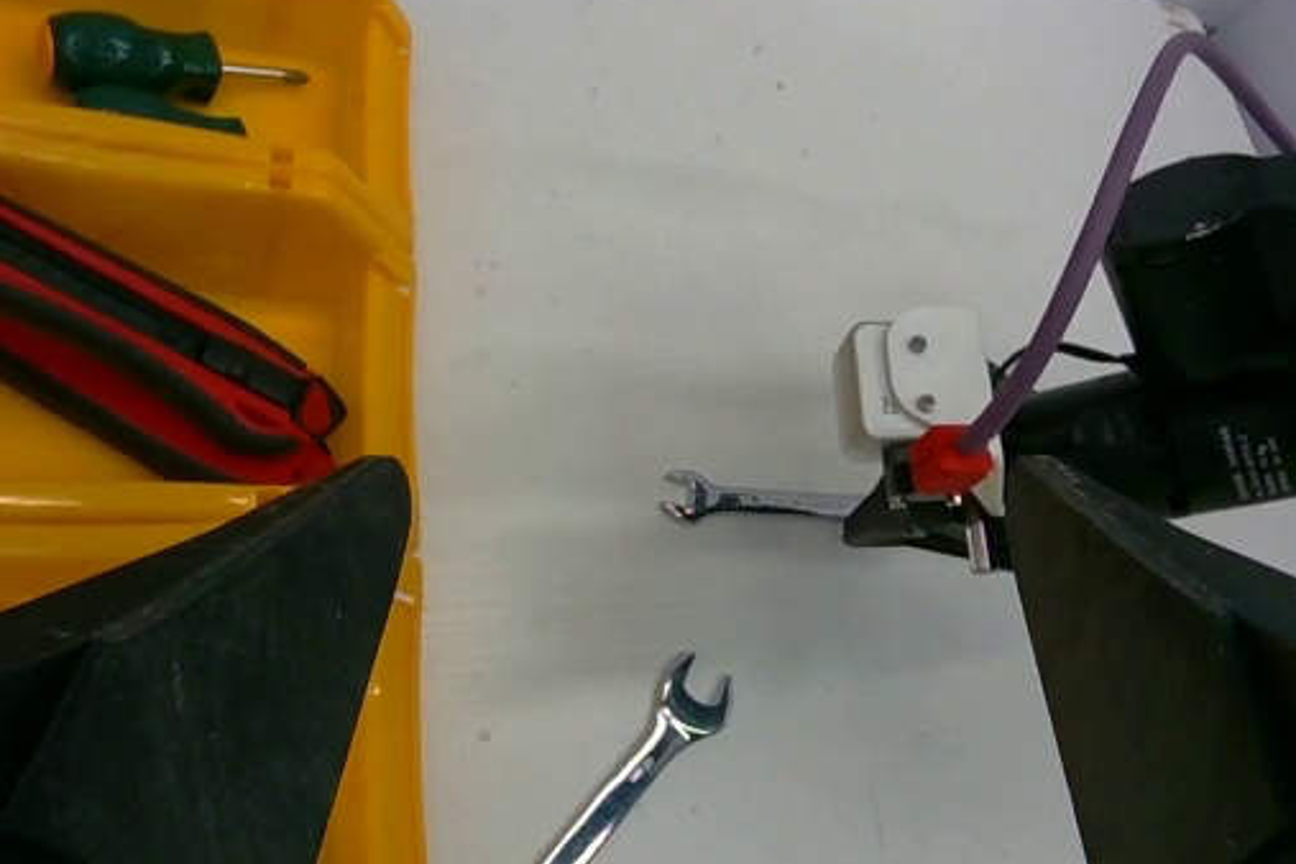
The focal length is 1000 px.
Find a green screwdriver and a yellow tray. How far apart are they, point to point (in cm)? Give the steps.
Green screwdriver: pixel (90, 47), depth ≈ 36.1 cm
Yellow tray: pixel (285, 223), depth ≈ 34.1 cm
Offset across the image ≈ 10.6 cm
Depth offset = 36.1 - 34.1 = 2.0 cm
Total distance = sqrt(offset across the image^2 + depth offset^2) = sqrt(10.6^2 + 2.0^2) = 10.8 cm
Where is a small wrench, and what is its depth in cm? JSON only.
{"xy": [681, 722], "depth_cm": 40.8}
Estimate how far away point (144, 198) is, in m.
0.315
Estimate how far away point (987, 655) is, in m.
0.504
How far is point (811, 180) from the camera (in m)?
0.578
